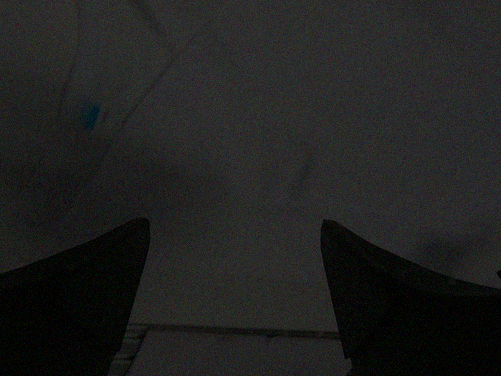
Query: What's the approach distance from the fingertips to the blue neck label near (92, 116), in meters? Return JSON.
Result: {"answer_m": 0.090}
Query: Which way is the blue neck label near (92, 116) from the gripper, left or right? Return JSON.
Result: {"answer": "left"}
